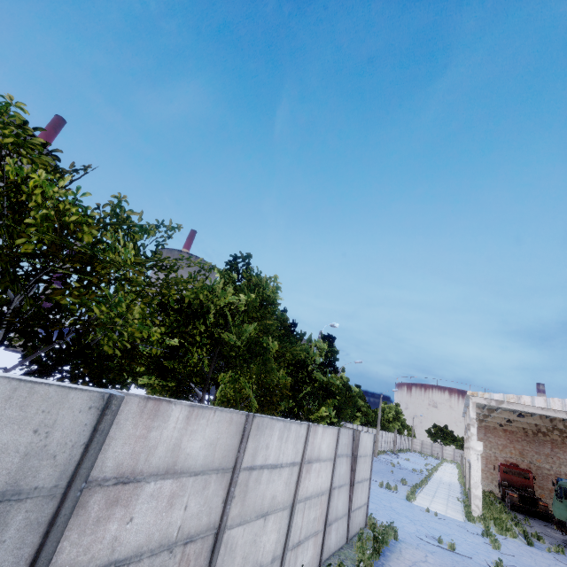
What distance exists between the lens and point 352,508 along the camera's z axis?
10.9 metres

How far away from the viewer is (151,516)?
3723mm

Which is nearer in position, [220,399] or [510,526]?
[220,399]

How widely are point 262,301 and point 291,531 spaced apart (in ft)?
19.1

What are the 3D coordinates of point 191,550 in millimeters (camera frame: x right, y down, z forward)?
(-1390, 4048, 4297)

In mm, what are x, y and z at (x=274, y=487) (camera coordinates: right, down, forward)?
(-202, 4434, 6156)

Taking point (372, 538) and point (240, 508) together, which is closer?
point (240, 508)

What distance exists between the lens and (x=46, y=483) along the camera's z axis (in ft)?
8.76

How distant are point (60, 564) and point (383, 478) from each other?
1170 inches

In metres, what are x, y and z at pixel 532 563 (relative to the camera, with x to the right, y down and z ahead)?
(11.85, 13.28, 13.47)

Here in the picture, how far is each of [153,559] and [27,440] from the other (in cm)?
261

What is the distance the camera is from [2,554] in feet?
7.96

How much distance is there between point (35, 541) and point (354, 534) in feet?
41.2

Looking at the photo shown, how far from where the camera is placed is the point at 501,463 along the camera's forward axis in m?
32.0

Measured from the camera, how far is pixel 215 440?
15.5ft

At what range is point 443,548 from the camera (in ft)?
40.3

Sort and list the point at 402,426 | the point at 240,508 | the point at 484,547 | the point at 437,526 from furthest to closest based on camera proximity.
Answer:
the point at 402,426
the point at 437,526
the point at 484,547
the point at 240,508

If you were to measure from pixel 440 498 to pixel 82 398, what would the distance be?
101 feet

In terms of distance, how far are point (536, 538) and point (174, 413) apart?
2733 centimetres

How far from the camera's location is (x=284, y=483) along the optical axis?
6539 millimetres

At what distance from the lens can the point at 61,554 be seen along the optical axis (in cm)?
288

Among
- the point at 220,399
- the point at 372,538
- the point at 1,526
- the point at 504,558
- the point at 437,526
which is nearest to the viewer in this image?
the point at 1,526

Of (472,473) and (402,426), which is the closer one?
(472,473)
